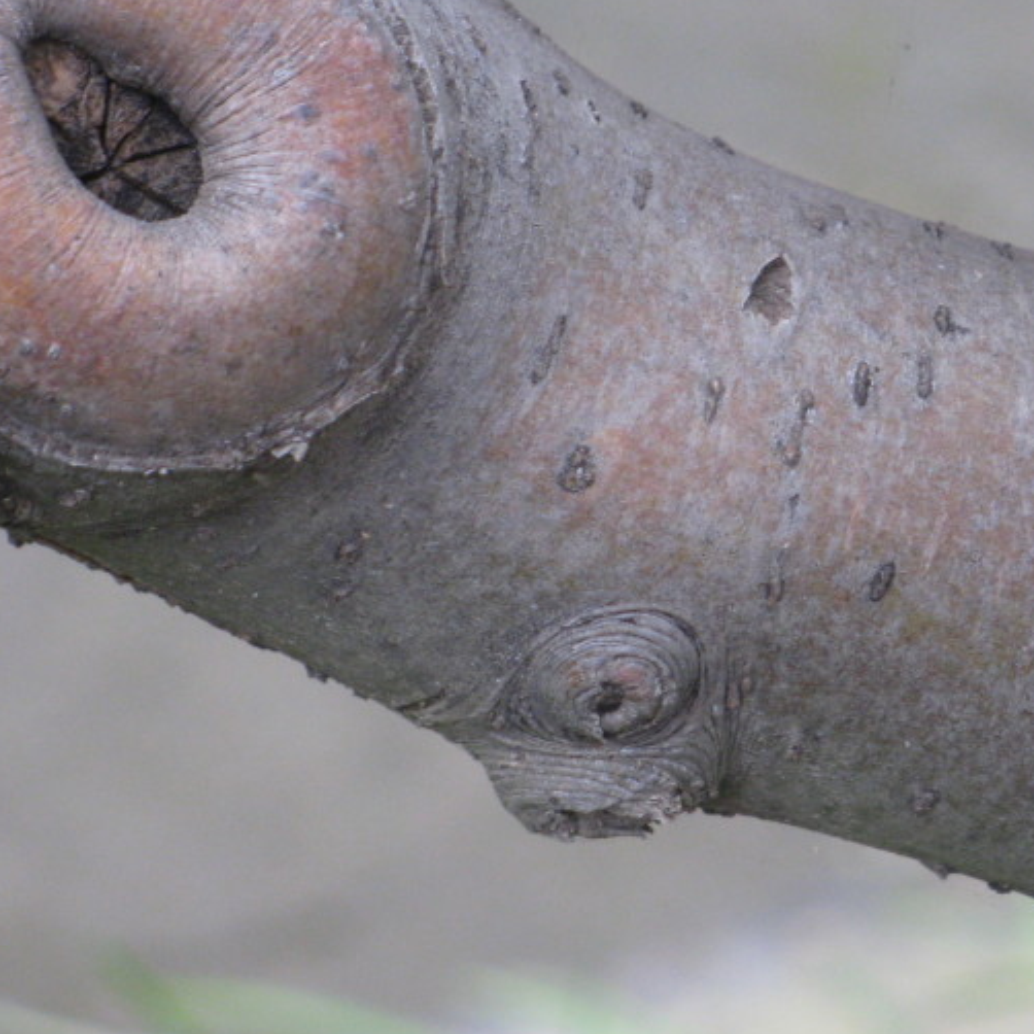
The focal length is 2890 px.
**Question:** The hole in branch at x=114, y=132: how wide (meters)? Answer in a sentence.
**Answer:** The real width of the hole in branch at x=114, y=132 is roughly 0.012 m.

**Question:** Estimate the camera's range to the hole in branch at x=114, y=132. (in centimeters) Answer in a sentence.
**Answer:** The camera is separated from the hole in branch at x=114, y=132 by 30.0 cm.

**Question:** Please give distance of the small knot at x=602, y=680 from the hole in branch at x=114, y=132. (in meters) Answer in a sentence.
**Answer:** Between the small knot at x=602, y=680 and the hole in branch at x=114, y=132, the distance is 0.078 m.

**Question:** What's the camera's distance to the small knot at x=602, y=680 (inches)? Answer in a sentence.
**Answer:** The small knot at x=602, y=680 is at a depth of 12.4 in.

